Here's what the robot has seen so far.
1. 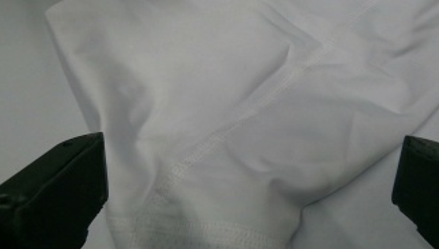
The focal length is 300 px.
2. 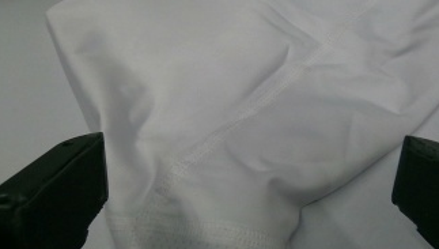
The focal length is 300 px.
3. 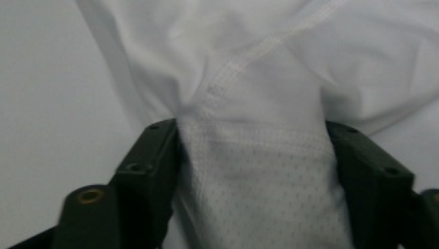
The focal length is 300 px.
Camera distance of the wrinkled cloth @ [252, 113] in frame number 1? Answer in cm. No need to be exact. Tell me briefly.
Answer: Estimated at 14 centimetres.
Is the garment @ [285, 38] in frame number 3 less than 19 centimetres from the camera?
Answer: yes
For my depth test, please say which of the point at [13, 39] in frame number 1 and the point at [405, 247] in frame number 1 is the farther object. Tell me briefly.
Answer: The point at [13, 39] in frame number 1, by depth.
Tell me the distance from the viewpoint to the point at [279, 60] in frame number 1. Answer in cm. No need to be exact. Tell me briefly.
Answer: Somewhere near 15 centimetres.
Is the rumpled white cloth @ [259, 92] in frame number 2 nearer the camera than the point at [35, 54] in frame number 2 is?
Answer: yes
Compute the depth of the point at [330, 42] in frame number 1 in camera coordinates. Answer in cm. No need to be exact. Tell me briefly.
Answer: 16 centimetres or so.
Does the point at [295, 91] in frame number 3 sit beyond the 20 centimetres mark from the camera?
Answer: no
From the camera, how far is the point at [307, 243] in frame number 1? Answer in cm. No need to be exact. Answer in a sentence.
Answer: It's about 12 centimetres away.
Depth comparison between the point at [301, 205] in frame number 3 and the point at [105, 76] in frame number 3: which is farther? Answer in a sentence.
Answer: That would be the point at [105, 76] in frame number 3.
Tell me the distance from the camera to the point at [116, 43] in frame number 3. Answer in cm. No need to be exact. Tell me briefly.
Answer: Depth: 11 centimetres.
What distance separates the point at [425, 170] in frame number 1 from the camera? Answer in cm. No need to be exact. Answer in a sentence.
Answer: It's roughly 8 centimetres from the lens.
